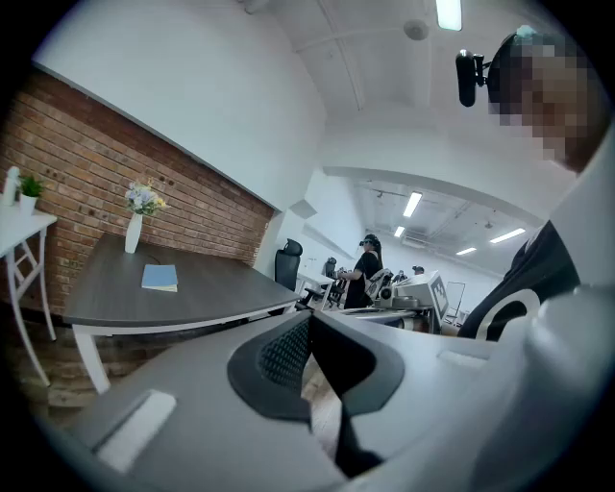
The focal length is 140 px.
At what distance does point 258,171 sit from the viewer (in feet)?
3.832

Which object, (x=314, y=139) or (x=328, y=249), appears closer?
(x=314, y=139)

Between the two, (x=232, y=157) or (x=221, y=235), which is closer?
(x=232, y=157)

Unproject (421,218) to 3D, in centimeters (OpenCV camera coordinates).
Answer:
(340.7, -78.5, 374.0)

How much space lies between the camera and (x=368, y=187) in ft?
11.004

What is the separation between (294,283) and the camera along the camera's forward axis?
1732 mm

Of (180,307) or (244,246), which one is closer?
(180,307)

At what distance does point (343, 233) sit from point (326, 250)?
655 millimetres

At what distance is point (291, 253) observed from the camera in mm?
1596

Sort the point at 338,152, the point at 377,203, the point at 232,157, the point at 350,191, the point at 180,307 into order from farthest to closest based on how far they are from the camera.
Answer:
the point at 377,203 > the point at 350,191 > the point at 338,152 > the point at 232,157 > the point at 180,307

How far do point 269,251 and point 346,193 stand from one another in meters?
2.481

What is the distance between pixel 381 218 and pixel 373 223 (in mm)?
549

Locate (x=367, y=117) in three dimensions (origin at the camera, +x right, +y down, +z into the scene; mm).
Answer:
(779, -1704, 1497)

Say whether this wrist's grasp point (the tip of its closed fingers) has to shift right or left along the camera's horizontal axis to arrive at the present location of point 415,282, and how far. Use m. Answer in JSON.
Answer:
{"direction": "right", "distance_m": 0.149}

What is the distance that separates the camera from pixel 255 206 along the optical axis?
1428mm

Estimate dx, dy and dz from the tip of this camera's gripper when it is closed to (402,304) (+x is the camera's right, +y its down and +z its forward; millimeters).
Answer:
(118, 28, 59)

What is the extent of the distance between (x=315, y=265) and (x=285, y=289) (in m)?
2.175

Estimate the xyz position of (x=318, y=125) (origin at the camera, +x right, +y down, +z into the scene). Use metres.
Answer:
(0.123, -1.622, 1.642)

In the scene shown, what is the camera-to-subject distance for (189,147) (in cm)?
65.8

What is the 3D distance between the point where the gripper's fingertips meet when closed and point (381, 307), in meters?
0.136

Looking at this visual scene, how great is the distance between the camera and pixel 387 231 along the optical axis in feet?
17.292

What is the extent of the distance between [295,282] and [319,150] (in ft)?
5.625

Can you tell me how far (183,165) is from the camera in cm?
74.8

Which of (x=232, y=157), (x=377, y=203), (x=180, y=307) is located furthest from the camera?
(x=377, y=203)

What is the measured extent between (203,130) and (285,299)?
1266 millimetres

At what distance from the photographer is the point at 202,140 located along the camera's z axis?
70.6 cm

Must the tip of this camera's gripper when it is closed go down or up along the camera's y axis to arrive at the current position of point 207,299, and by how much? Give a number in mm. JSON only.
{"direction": "down", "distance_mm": 182}
